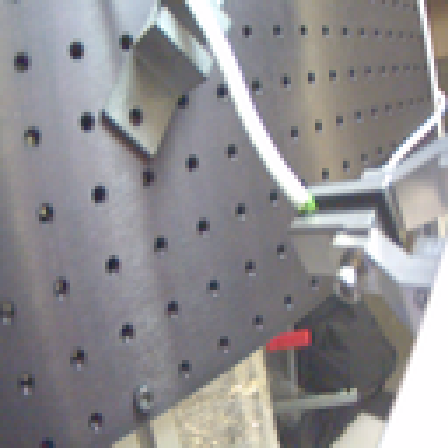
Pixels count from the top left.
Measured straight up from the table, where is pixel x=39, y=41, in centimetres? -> Around 0.0 cm.
